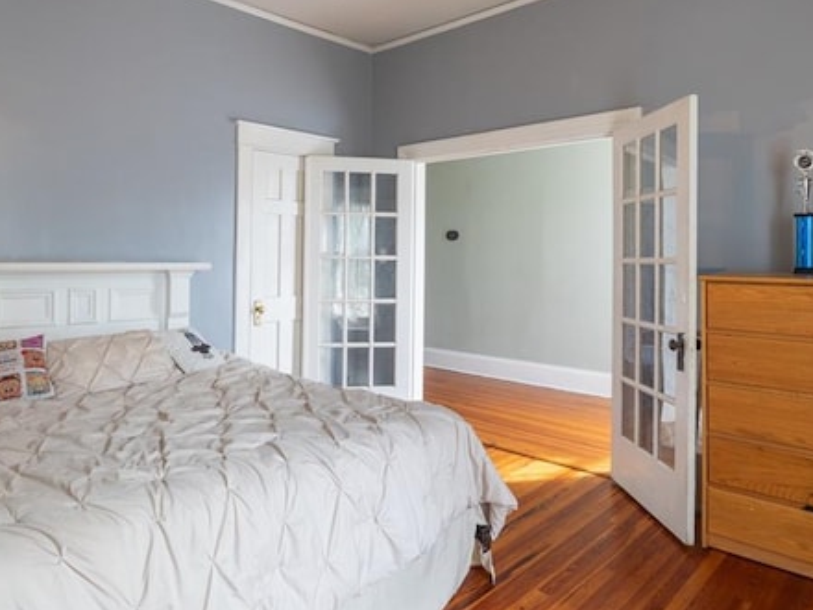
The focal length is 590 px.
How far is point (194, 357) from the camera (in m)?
2.947
